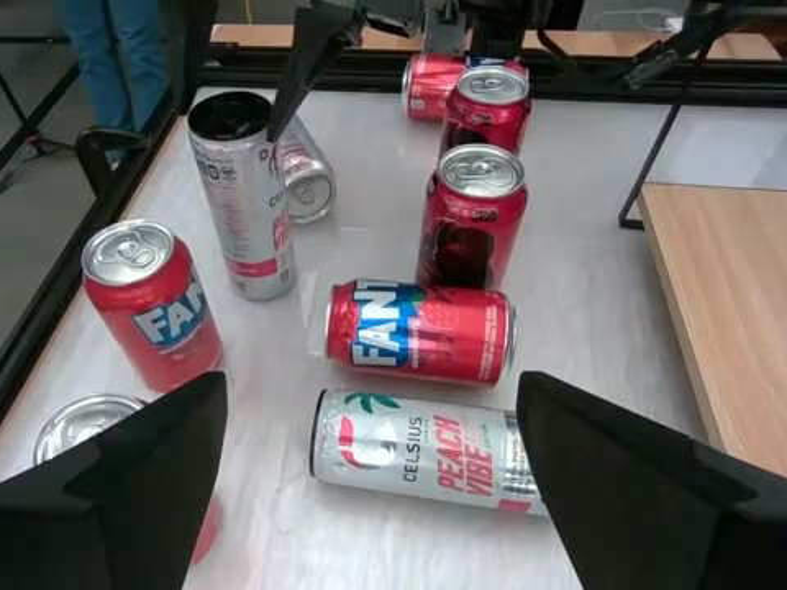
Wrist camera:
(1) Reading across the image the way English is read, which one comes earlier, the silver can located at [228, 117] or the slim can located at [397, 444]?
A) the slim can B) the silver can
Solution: B
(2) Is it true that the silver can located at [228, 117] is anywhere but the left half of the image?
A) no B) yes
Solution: A
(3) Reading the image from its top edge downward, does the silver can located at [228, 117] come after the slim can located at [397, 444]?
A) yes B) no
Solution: B
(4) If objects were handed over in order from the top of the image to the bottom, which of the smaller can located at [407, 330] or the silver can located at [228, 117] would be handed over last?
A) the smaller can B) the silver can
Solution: A
